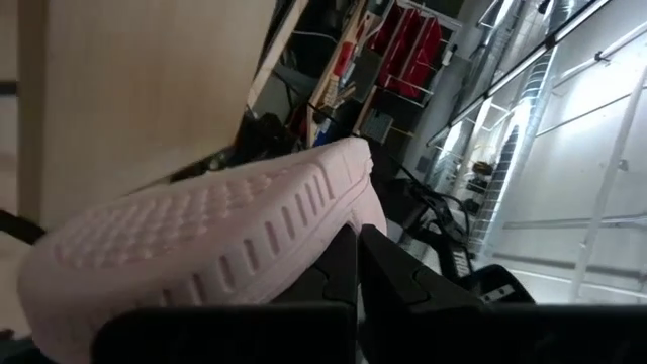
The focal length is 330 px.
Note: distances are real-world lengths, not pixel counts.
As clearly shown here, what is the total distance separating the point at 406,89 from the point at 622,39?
2.451m

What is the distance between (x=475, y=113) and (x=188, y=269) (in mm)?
5240

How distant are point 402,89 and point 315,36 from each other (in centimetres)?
280.4

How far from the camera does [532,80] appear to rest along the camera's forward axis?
13.757 feet

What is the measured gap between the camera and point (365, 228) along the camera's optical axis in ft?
0.335

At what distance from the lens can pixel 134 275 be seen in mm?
74

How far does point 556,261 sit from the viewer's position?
2.791 meters

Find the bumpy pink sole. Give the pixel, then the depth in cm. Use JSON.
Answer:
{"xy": [202, 243], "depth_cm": 7.8}

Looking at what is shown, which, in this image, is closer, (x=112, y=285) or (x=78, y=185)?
(x=112, y=285)

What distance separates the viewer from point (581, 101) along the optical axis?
3.459 m

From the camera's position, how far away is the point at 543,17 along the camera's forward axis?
4.199 metres

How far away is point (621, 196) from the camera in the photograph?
2.526 m

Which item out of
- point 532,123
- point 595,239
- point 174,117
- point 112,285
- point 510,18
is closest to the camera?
point 112,285

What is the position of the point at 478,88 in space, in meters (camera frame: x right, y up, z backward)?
(2.216, 1.398, -4.717)

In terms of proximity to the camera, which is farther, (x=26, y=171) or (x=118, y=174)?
(x=118, y=174)

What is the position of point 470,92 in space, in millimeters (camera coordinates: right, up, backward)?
(2134, 1362, -4799)

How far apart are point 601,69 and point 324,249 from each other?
459.3 centimetres

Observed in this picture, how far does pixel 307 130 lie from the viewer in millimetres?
2345
